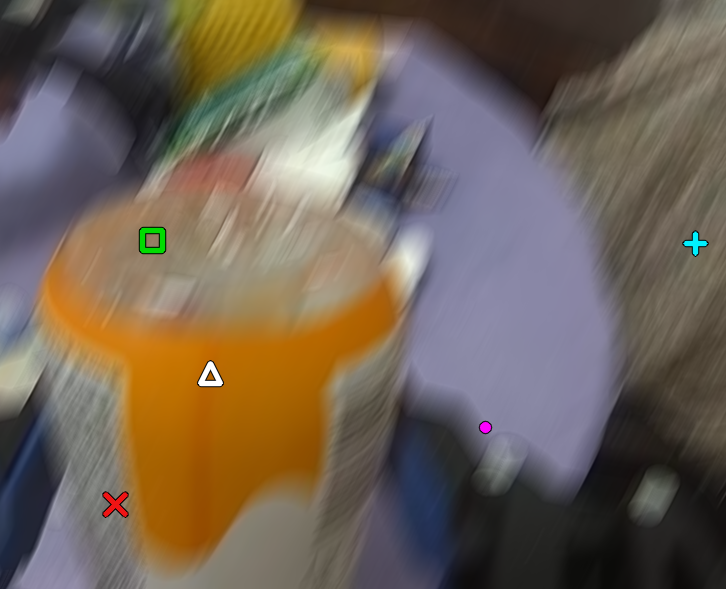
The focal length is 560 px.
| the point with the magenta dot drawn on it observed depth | 24.3 centimeters |
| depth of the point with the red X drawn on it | 7.3 centimeters |
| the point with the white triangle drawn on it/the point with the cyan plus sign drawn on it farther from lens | The point with the cyan plus sign drawn on it |
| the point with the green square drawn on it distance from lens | 7.9 centimeters |
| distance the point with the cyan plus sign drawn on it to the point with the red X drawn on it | 78.7 centimeters |
